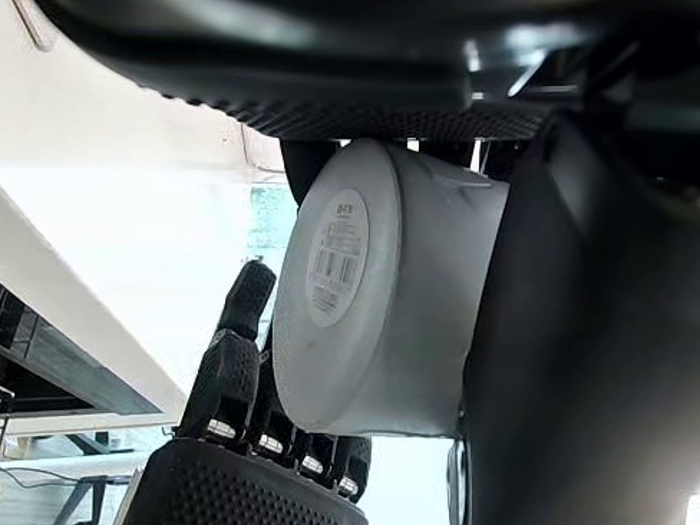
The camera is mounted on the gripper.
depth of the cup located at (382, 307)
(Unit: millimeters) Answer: 77
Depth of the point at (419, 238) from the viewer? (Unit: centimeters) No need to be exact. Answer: 8
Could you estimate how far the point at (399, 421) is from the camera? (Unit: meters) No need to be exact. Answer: 0.08
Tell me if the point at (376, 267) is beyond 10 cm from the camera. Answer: no
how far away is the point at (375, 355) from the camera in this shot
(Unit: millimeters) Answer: 80
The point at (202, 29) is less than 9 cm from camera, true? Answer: yes
